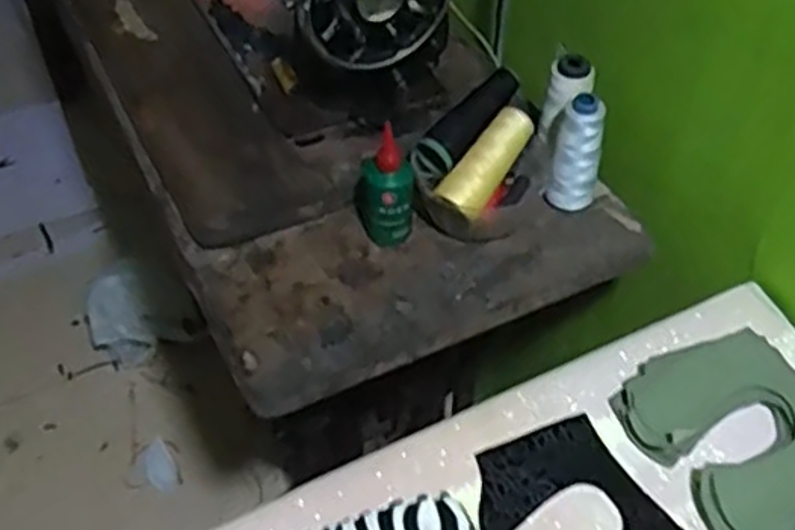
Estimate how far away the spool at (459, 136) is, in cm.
79.0
